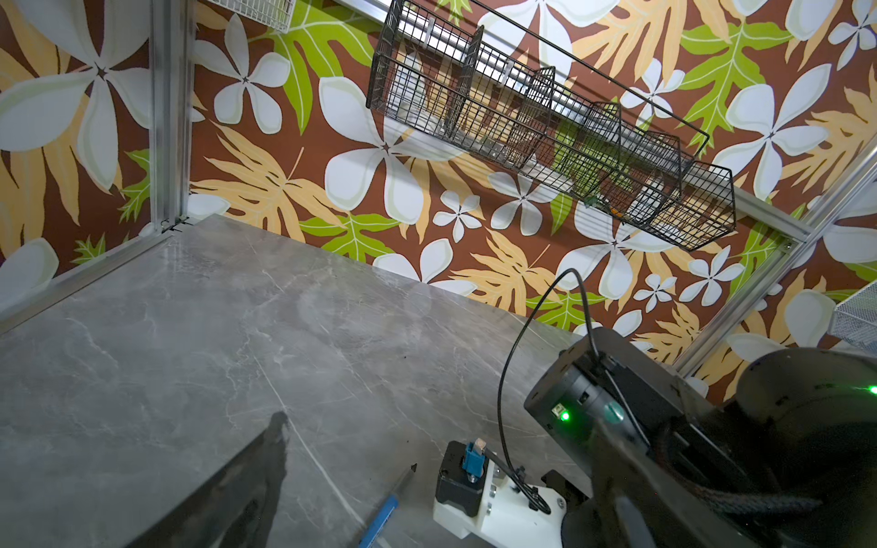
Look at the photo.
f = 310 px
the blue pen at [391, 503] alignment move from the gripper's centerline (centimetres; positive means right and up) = (-3.9, -21.0)
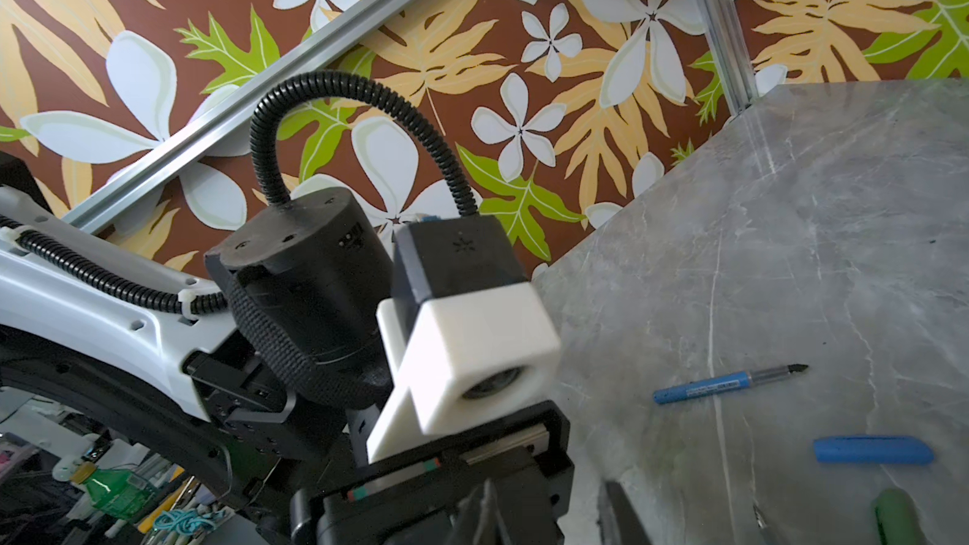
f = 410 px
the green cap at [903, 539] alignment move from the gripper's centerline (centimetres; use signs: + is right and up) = (+19.2, -12.8)
